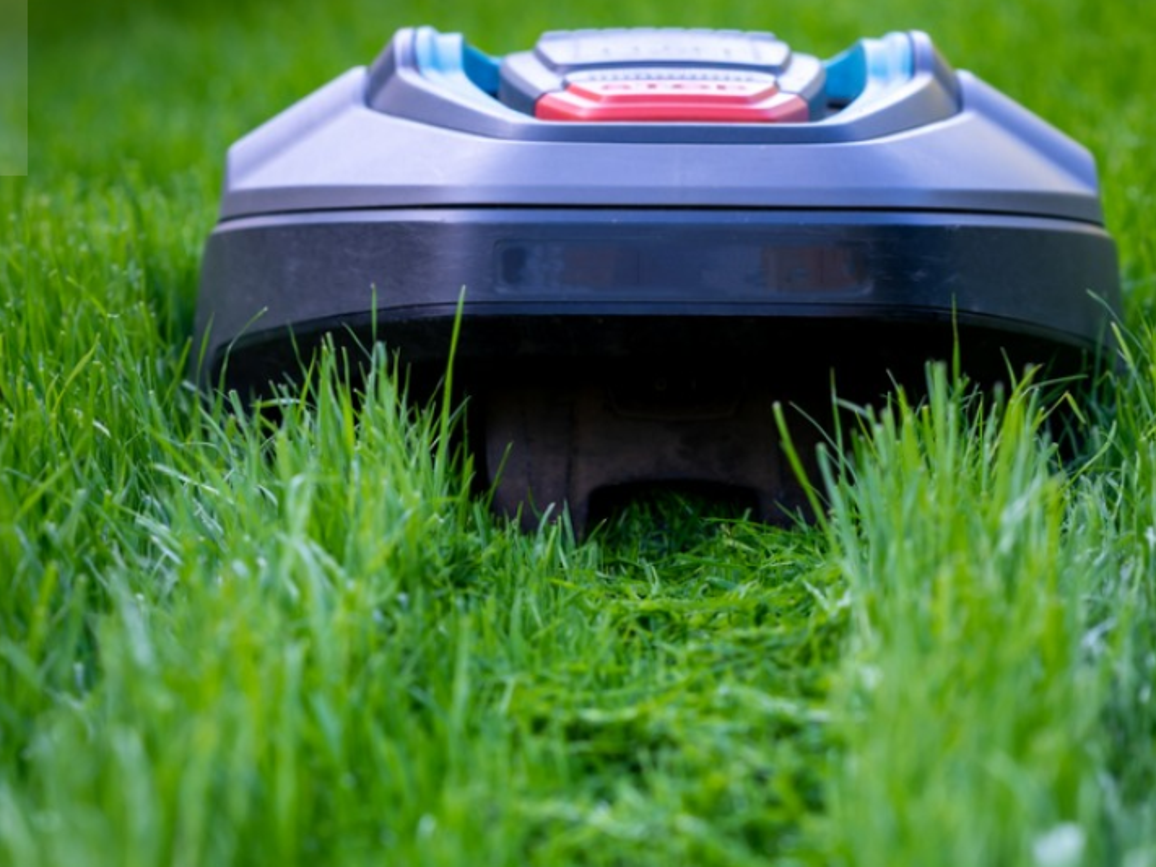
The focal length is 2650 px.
Operator: How far apart, point to point, are the dark gray plastic housing seen at x=656, y=222 and the red button seen at x=672, y=103?
A) 0.128 metres B) 0.076 metres
Robot: B) 0.076 metres
Operator: What's the real length of the red button seen at x=672, y=103, longest dimension?
A) 0.118 metres B) 0.246 metres
Robot: A) 0.118 metres
Operator: Tell me the distance from the viewpoint to the dark gray plastic housing.
A) 0.322 metres B) 1.122 metres C) 0.601 metres D) 2.095 metres
Robot: B) 1.122 metres
